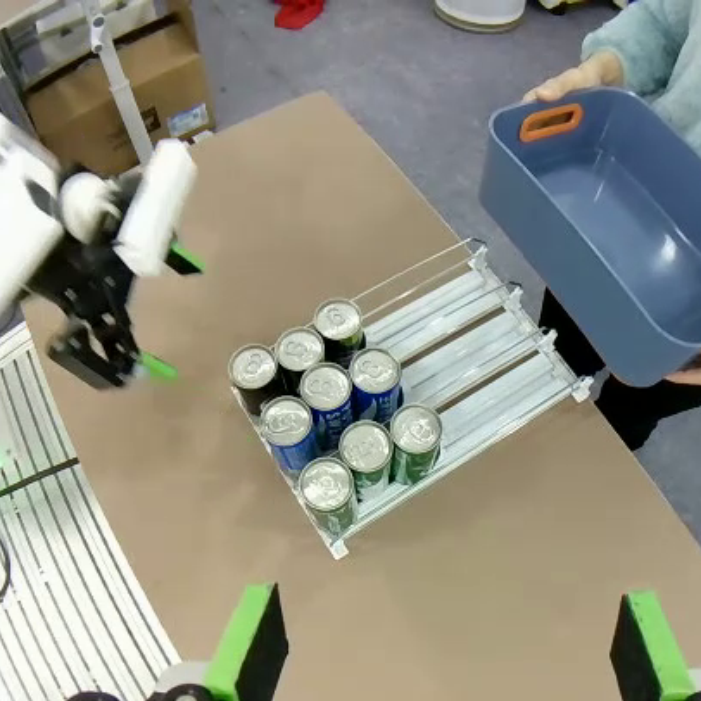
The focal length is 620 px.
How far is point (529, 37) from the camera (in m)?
2.292
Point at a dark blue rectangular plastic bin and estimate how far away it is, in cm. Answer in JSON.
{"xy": [644, 246], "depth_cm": 60.5}
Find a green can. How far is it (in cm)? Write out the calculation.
Position in the image: (415, 427)
Endpoints: (394, 444), (439, 444)
Size in the image = 439 - 394 = 45 px
Physical size ≈ 4.3 cm
Distance from the camera = focal length * physical size / size in the image = 620 * 4.3 / 45 = 59.2 cm
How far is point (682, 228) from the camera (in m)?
0.604
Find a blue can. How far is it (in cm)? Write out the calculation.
Position in the image: (377, 372)
Endpoints: (353, 385), (399, 385)
Size in the image = 399 - 353 = 46 px
Physical size ≈ 4.7 cm
Distance from the camera = focal length * physical size / size in the image = 620 * 4.7 / 46 = 63.3 cm
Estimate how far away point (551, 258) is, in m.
0.543
